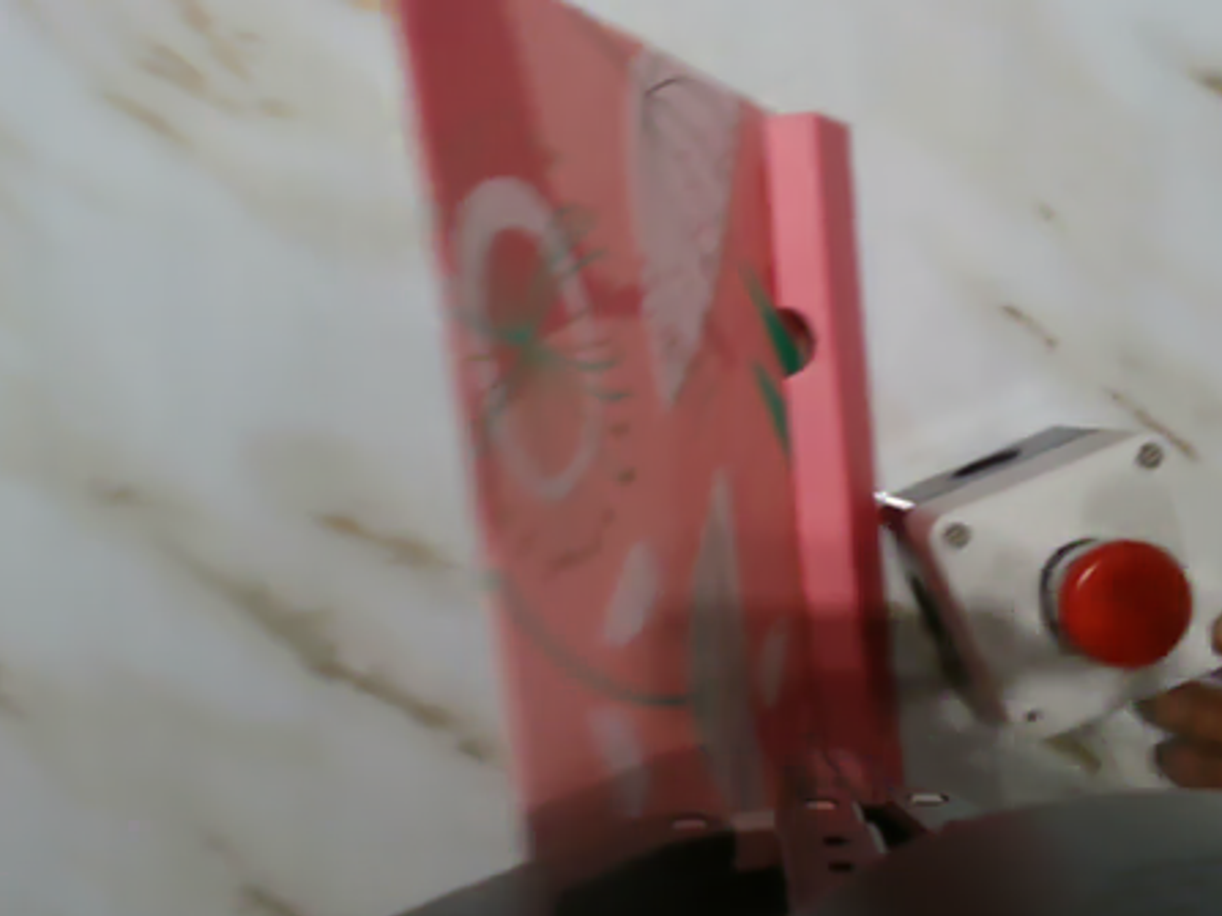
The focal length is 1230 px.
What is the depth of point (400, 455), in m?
0.413
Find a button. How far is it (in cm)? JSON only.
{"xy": [1119, 578], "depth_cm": 32.5}
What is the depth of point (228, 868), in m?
0.430
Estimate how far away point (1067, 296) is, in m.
0.404
